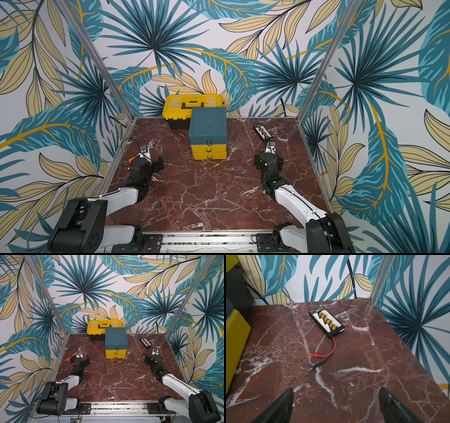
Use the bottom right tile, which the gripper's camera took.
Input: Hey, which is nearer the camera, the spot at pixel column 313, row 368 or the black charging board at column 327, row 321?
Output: The spot at pixel column 313, row 368.
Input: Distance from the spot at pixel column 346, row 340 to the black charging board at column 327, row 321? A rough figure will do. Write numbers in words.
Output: Nine centimetres.
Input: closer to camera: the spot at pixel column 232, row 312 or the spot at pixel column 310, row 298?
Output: The spot at pixel column 232, row 312.
